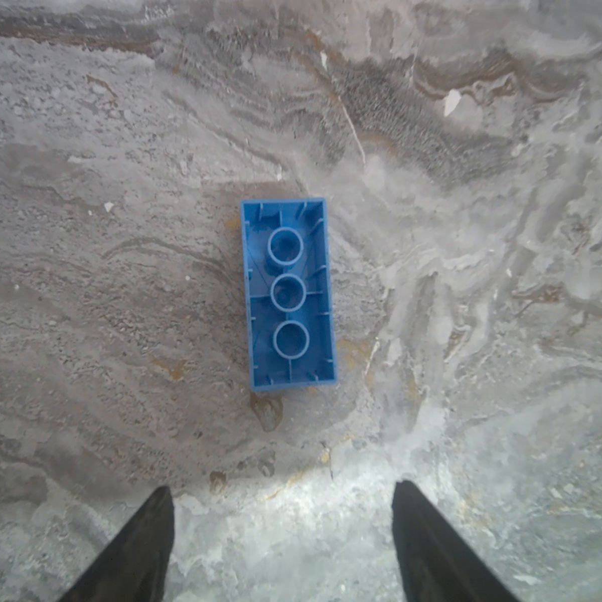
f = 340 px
What width must the gripper clear to close on the blue brick? Reply in plain English.
Somewhere near 31 mm.
Let me know the depth of the gray table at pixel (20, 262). Reply in plain English.
The camera is 132 mm from the gray table.
